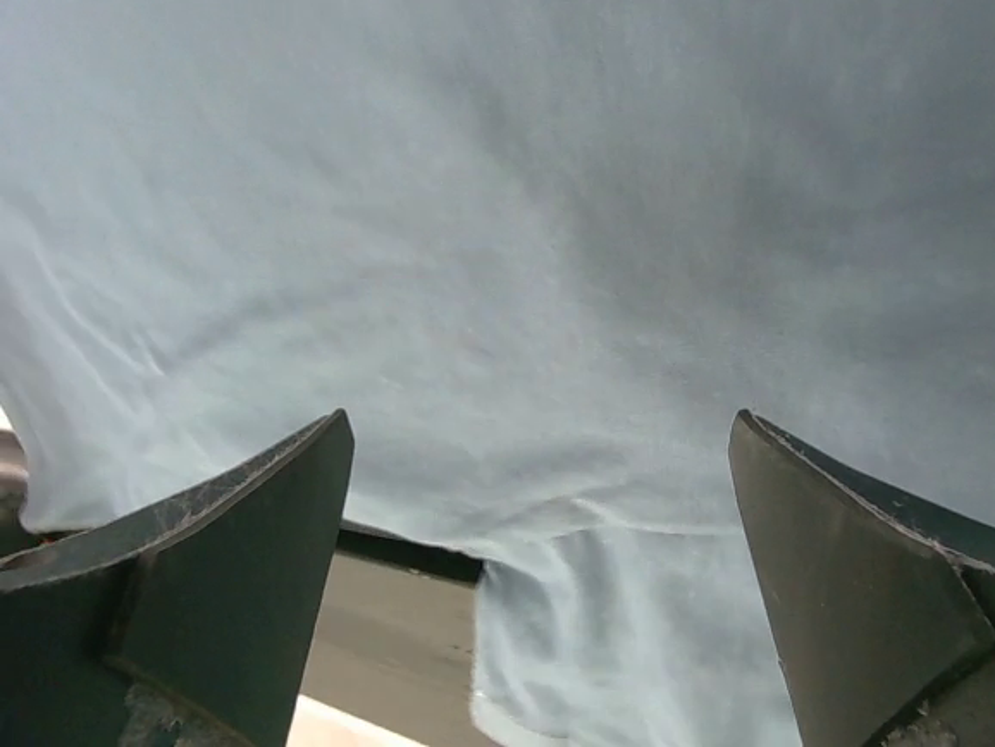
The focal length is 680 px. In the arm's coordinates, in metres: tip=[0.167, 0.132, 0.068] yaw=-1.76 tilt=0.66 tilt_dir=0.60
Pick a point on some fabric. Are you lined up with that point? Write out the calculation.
Fabric: at (541, 197)
Where the gripper would land, going straight down: (640, 330)
Offset right in the picture ≈ -0.031 m
Offset up in the picture ≈ 0.037 m
Picture right, in the arm's axes = (cos(yaw), sin(yaw)) = (cos(-1.76), sin(-1.76)) = (-0.188, -0.982)
Picture up, in the arm's axes = (-sin(yaw), cos(yaw)) = (0.982, -0.188)
Move = offset right × picture right + offset up × picture up = -0.031 × (-0.188, -0.982) + 0.037 × (0.982, -0.188) = (0.042, 0.023) m
Target = tip + move = (0.167, 0.132) + (0.042, 0.023) = (0.209, 0.155) m
Distance to move = √(0.042² + 0.023²) = 0.048 m
Lined up (within 0.02 m)? 0.048 ≥ 0.02, so no
